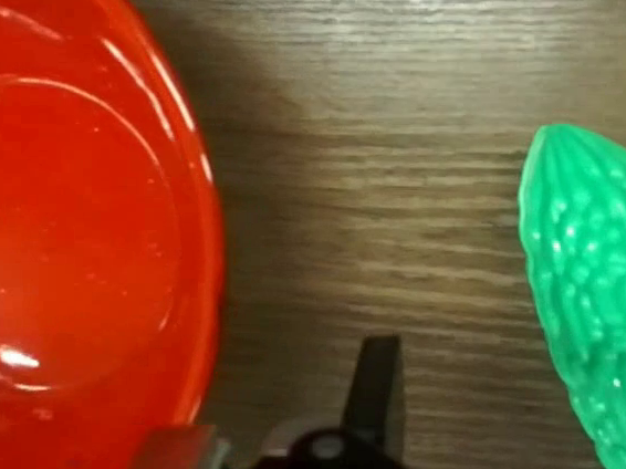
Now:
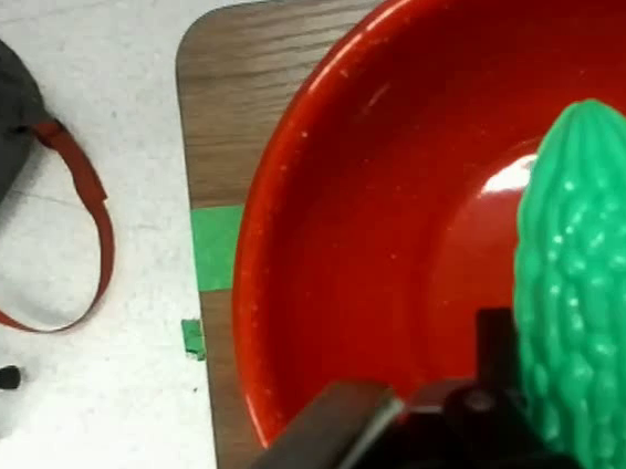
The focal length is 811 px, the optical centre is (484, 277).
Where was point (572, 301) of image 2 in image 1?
moved
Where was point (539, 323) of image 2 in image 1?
moved
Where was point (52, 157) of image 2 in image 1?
out of view
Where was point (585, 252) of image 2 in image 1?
moved
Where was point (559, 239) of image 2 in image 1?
moved
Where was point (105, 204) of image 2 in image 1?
hidden
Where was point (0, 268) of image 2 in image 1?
out of view
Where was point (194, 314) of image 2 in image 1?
hidden
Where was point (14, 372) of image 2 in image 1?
out of view
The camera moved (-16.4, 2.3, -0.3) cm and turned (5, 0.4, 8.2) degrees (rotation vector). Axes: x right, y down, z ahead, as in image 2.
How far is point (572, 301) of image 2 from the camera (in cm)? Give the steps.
Same point in image 1: it moved, so can't triangulate
Estimated depth ≈ 15.2 cm
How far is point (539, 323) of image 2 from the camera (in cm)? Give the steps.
Same point in image 1: it moved, so can't triangulate
Estimated depth ≈ 15.4 cm
